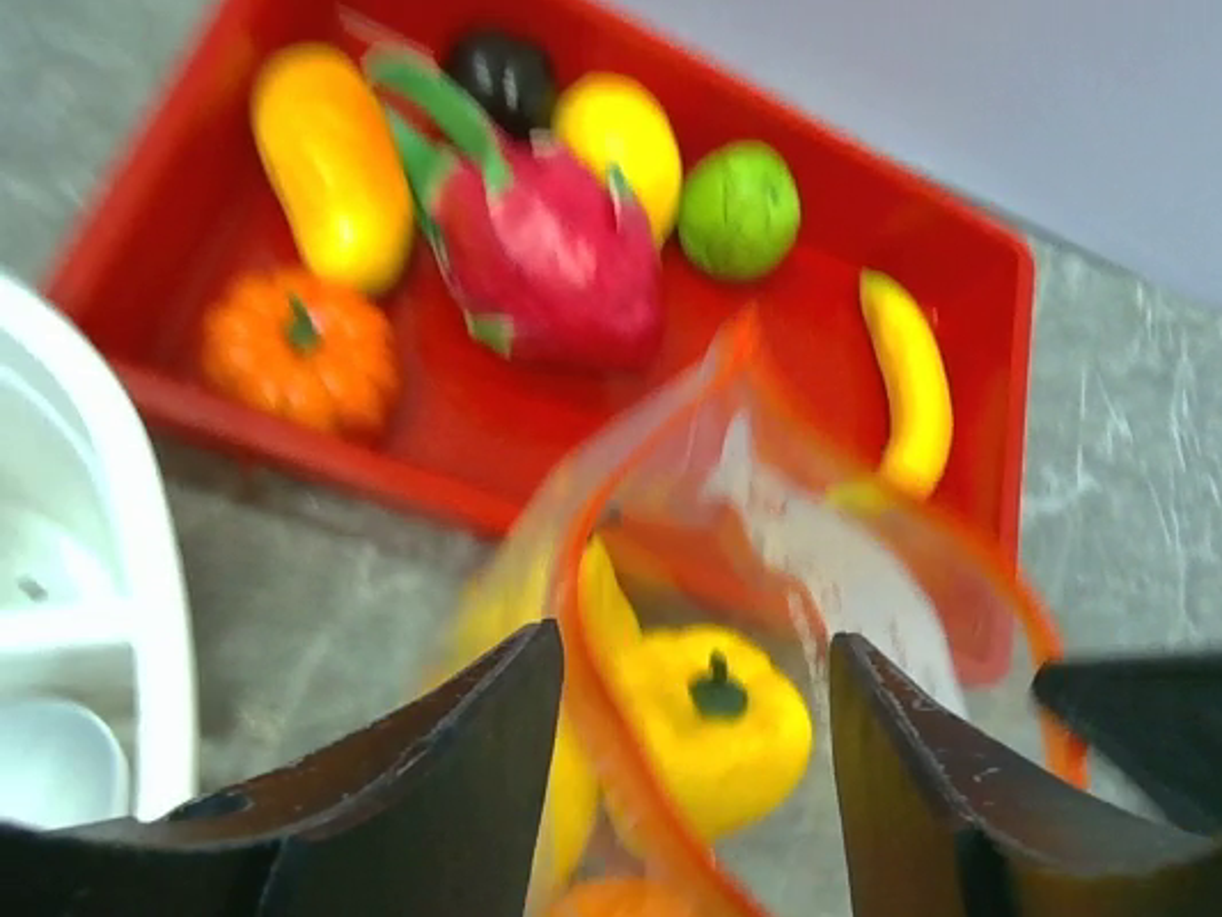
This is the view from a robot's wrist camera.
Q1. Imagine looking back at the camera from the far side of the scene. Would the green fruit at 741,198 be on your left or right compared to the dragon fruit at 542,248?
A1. Left

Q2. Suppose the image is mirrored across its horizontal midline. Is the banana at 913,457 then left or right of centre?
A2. Right

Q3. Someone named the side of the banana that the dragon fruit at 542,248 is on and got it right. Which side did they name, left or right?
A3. Left

